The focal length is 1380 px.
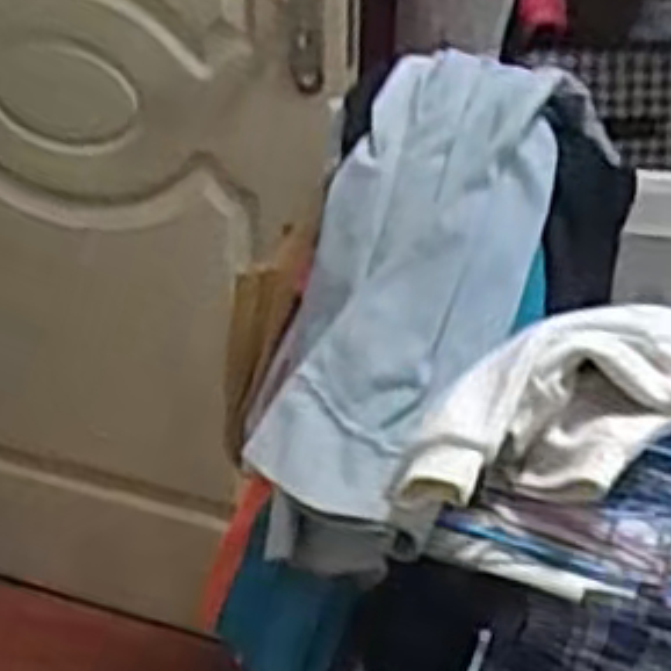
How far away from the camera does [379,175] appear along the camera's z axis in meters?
1.081

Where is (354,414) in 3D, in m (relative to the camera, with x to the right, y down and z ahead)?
(0.014, 0.061, 1.060)

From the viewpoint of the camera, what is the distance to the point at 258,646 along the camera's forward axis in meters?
1.116

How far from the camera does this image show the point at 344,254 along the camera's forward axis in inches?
42.80

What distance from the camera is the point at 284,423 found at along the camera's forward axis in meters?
1.056

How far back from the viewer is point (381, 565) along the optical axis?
1.063m

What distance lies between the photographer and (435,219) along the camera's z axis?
1074 millimetres

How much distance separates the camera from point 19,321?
1.966m

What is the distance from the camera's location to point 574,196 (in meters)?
1.137

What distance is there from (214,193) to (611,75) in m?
0.502

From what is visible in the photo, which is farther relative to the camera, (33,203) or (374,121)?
(33,203)

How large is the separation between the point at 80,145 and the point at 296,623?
2.763 feet

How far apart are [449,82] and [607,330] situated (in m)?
0.248

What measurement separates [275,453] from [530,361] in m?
0.213

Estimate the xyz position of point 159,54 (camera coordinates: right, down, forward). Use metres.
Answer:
(-0.205, -0.327, 1.652)

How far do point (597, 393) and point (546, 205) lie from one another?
0.165m

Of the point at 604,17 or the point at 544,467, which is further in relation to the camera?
the point at 604,17

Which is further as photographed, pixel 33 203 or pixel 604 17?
pixel 33 203

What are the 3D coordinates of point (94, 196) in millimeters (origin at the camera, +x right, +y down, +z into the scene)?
(-304, -175, 1787)

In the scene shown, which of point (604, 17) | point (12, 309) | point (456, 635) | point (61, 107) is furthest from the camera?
point (12, 309)

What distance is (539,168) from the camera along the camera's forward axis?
1101 millimetres

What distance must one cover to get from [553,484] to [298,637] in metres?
0.243

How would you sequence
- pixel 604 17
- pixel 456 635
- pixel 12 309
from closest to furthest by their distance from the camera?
pixel 456 635 < pixel 604 17 < pixel 12 309
